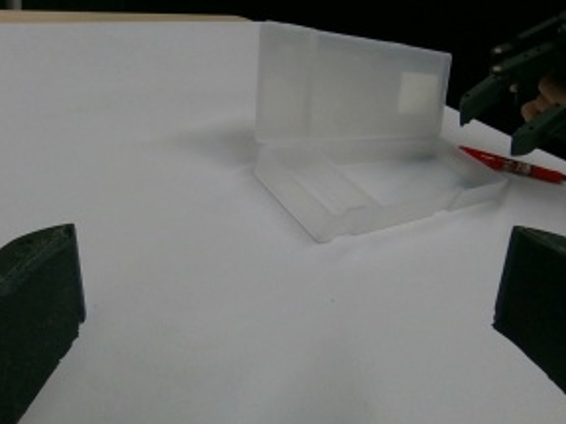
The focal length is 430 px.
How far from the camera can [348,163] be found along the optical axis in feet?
1.12

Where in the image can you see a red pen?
[513, 163]

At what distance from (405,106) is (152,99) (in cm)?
20.9

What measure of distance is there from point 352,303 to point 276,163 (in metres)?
0.10

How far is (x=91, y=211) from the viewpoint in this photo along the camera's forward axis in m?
0.21

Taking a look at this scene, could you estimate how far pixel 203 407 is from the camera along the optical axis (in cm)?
14.4

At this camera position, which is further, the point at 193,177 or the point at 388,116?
the point at 388,116

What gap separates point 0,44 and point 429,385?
0.42 m

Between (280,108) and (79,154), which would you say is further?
(280,108)

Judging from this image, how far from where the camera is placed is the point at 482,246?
300 mm

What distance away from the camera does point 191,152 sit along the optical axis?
282 mm

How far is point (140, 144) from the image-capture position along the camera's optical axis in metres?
0.27

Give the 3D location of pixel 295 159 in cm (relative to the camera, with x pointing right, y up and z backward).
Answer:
(0.9, 3.8, -30.9)

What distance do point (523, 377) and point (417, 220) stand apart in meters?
0.12

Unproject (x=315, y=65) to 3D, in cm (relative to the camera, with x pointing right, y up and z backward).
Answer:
(2.1, 10.0, -29.2)

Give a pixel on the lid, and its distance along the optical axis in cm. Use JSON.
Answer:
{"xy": [421, 95], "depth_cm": 37.4}

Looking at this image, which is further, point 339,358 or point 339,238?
point 339,238

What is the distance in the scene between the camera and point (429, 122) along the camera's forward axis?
39.4 centimetres

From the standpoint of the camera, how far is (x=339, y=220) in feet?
0.81
